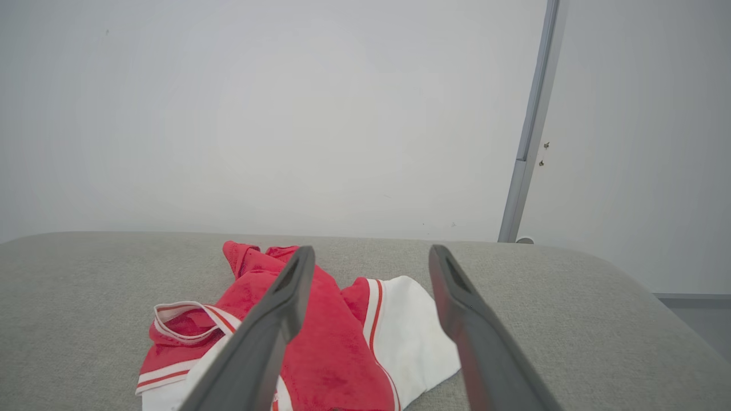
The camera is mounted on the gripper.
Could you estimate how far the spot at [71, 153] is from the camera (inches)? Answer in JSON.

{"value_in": 23.1}

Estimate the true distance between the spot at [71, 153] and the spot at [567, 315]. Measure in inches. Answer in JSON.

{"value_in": 36.6}

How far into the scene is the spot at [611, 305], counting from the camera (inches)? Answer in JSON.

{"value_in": 12.2}

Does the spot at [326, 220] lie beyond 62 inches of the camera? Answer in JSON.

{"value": false}

